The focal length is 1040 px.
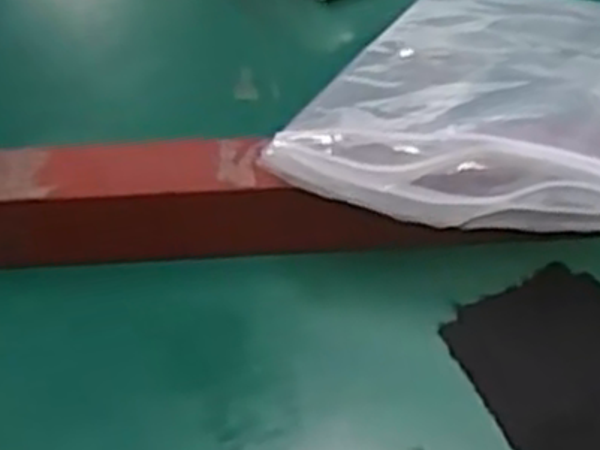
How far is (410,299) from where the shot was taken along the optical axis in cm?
39.0

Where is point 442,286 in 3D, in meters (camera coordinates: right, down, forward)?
(0.053, 0.023, 0.392)

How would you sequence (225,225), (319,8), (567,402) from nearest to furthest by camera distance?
(567,402) → (225,225) → (319,8)

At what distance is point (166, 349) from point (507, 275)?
124mm

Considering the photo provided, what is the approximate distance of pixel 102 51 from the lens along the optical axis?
52.5cm

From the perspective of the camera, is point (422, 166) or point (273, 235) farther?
point (273, 235)

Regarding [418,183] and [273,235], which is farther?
[273,235]

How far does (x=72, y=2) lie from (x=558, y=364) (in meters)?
0.331

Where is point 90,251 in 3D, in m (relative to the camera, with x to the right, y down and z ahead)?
(-0.077, 0.009, 0.423)

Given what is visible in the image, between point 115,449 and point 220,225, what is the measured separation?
3.39 inches

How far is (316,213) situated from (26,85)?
19.5cm

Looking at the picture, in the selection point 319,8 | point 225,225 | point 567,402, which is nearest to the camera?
point 567,402

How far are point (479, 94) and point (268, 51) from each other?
0.141 m

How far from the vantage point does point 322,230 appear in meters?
0.405

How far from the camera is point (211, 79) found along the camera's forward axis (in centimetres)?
49.6

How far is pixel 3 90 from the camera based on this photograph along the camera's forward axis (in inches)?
20.72

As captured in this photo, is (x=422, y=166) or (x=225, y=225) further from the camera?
(x=225, y=225)

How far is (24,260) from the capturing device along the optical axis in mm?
427

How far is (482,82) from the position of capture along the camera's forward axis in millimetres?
403

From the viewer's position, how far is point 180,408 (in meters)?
0.378

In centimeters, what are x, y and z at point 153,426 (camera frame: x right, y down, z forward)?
(-4.7, 6.6, 37.5)

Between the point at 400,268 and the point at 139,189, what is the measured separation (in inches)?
3.93

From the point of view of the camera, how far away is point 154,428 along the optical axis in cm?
37.5
